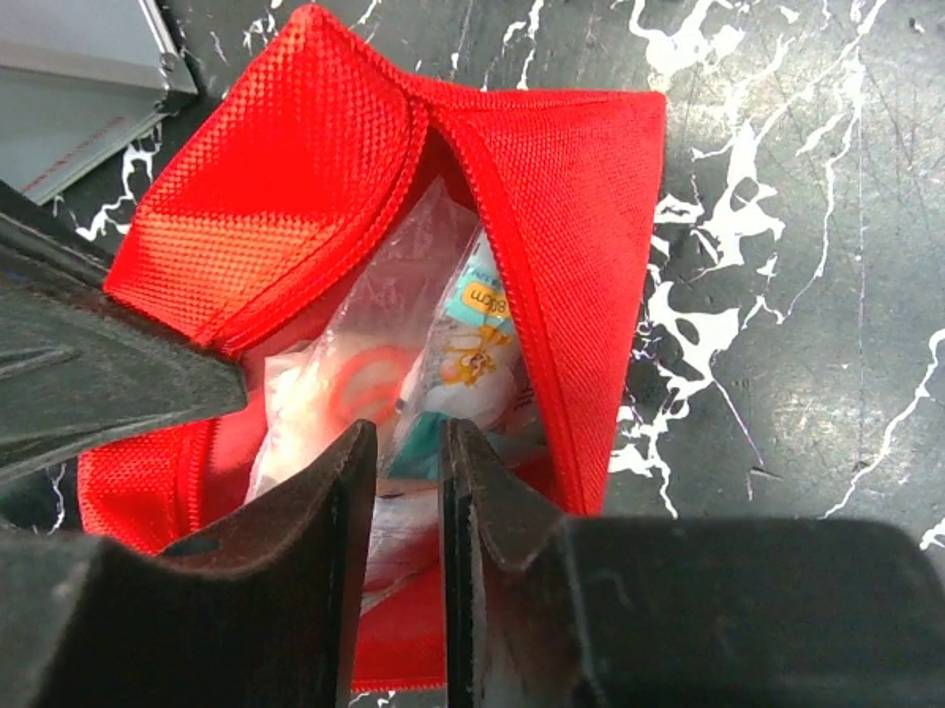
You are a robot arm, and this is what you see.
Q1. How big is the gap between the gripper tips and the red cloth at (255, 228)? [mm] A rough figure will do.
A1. It's 63mm.

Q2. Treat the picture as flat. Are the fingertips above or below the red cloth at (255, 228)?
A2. In the picture, the fingertips are below the red cloth at (255, 228).

